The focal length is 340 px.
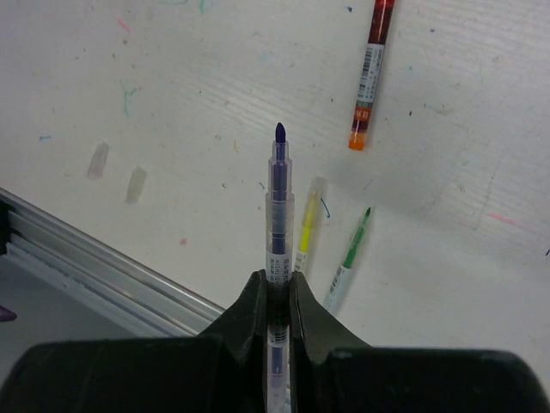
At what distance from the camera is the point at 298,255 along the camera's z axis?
24.5 cm

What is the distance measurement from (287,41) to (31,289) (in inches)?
16.32

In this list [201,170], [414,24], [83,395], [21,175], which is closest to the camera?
[83,395]

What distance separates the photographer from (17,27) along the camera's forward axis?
0.878ft

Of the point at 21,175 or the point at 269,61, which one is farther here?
the point at 21,175

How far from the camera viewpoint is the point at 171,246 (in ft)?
0.98

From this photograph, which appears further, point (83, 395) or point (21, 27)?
point (21, 27)

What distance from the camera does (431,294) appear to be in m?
0.23

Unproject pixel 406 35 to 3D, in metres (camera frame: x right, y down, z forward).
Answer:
(0.066, -0.094, 0.178)

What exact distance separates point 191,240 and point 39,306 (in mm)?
271

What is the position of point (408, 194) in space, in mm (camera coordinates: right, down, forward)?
(78, -10, 209)

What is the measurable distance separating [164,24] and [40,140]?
6.94 inches

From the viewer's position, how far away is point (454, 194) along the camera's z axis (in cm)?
19.9

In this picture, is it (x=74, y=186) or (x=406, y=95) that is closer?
(x=406, y=95)

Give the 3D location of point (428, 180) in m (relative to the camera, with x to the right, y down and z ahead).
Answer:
(0.088, -0.019, 0.201)

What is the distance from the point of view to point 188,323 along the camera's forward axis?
32.5cm

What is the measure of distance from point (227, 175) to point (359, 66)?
117 millimetres

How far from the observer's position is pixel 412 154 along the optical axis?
199mm

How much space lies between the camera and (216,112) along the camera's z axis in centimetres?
23.4

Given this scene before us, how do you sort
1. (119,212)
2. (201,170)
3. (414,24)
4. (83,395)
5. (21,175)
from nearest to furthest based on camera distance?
(83,395), (414,24), (201,170), (119,212), (21,175)

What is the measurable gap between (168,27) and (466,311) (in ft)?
0.90

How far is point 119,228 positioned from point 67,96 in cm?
11.9

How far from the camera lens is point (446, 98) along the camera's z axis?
182 mm
